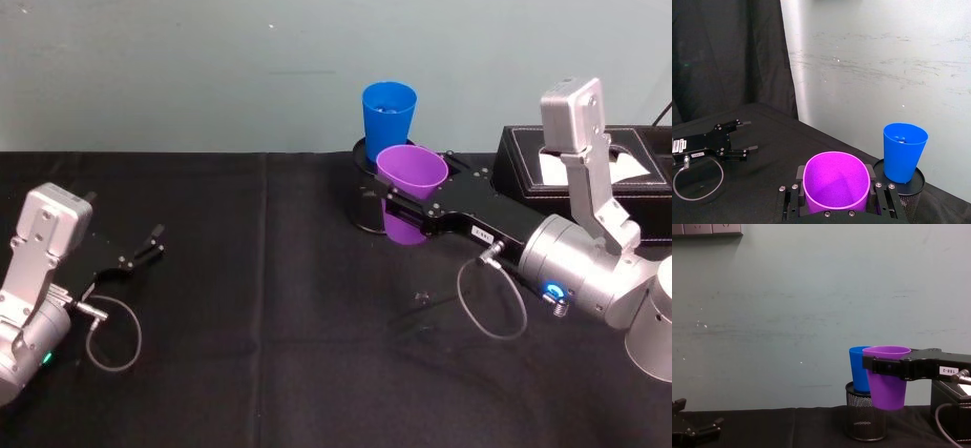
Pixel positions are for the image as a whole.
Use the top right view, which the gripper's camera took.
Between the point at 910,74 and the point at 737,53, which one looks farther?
the point at 737,53

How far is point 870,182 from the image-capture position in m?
0.145

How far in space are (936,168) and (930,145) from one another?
9.8 cm

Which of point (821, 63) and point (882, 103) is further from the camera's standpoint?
point (821, 63)

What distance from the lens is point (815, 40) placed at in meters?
0.904

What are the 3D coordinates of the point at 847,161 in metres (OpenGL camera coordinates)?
(0.023, -0.043, -0.161)

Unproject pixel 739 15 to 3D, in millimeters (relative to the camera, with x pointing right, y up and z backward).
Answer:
(-339, 400, -752)

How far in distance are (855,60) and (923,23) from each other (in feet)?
0.926

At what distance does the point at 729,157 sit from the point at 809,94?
74.2 centimetres

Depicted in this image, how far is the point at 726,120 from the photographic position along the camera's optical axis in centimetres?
73.7

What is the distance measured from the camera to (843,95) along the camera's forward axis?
2.932 ft

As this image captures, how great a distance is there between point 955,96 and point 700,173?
0.759 m

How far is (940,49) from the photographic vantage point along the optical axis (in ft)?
1.839

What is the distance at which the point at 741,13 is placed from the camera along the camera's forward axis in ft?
2.477

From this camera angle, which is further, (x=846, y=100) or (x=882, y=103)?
(x=846, y=100)

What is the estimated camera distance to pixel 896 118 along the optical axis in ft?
2.419

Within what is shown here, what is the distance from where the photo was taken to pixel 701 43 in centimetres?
71.4
